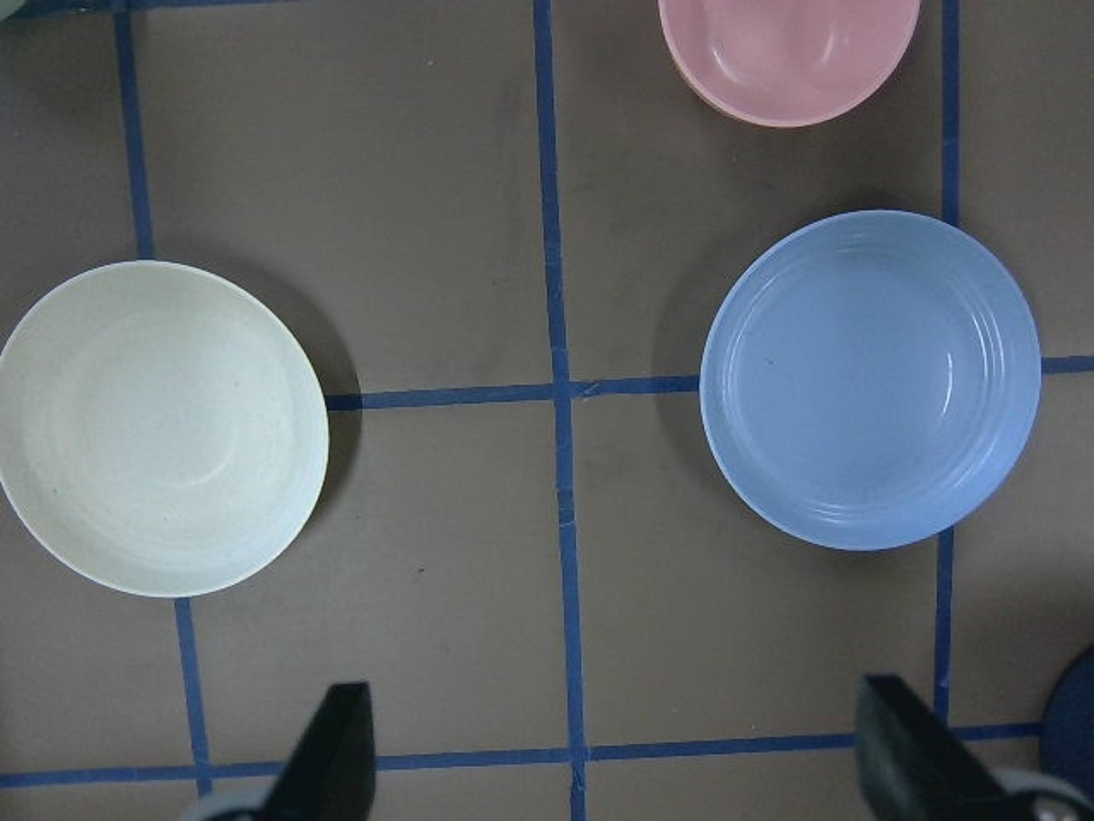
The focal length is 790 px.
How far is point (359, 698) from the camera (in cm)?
13.9
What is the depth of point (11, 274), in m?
0.481
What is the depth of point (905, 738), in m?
0.127
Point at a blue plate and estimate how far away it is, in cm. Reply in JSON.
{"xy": [870, 378], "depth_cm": 48.6}
